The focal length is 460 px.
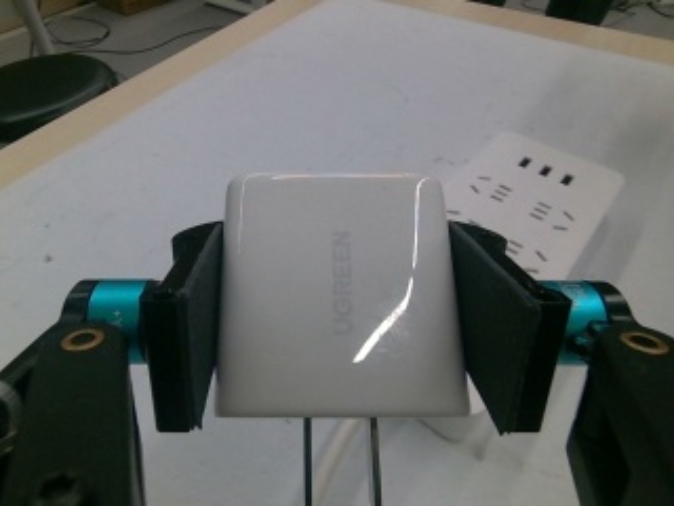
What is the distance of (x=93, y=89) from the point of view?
868 millimetres

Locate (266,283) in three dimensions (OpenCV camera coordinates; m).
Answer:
(-0.015, 0.006, 0.096)

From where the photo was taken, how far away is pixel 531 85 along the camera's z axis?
45.6cm

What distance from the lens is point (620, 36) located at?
55.9cm

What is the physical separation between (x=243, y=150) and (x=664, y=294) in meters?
0.300

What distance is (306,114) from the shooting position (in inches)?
15.96

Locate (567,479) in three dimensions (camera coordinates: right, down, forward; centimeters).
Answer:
(10.1, 10.1, 21.2)

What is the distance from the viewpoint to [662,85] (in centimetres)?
46.5

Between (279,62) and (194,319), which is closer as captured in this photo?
(194,319)

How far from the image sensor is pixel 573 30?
562mm

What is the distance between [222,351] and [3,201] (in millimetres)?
317

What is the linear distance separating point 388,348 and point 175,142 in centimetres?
33.1

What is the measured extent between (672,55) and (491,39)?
0.197 metres

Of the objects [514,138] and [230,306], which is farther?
[514,138]

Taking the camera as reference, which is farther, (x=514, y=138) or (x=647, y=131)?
(x=647, y=131)

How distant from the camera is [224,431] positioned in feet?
0.703

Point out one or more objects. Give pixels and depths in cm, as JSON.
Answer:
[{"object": "white UGREEN charger", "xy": [338, 302], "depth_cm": 9.6}, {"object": "power strip", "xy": [529, 199], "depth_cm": 29.5}]

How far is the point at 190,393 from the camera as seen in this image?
0.253ft
